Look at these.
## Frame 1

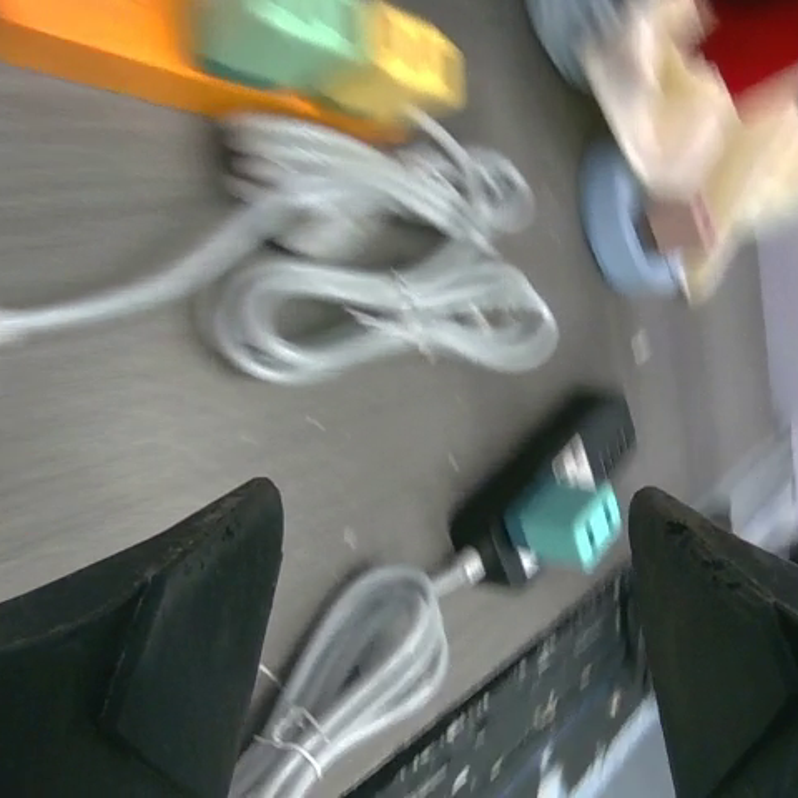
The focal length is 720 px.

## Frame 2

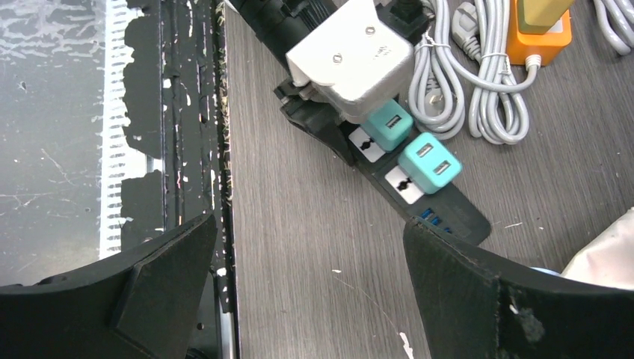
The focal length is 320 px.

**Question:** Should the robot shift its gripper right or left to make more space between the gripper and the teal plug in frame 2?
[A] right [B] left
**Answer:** [B]

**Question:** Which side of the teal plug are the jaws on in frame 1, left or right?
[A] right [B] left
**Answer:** [B]

